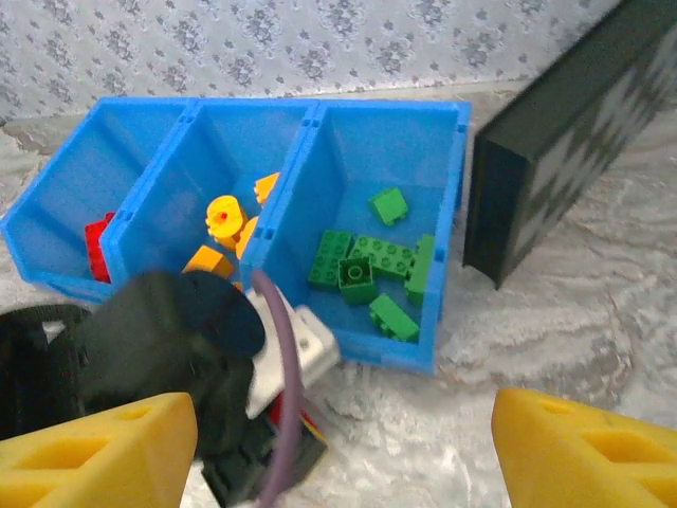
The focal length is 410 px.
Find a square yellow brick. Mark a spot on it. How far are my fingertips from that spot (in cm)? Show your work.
Where the fingertips would meet: pixel (344, 410), depth ≈ 9.3 cm
Square yellow brick: pixel (207, 259), depth ≈ 44.7 cm
Forward = object depth − fingertip depth = 44.7 − 9.3 = 35.4 cm
Right of the fingertips ≈ -14.4 cm
Down from the fingertips ≈ -3.0 cm
Distance = √(forward² + right² + down²) = √(35.4² + (-14.4)² + (-3.0)²) = 38.3 cm
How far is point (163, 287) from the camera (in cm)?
17.9
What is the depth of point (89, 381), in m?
0.172
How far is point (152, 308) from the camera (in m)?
0.170
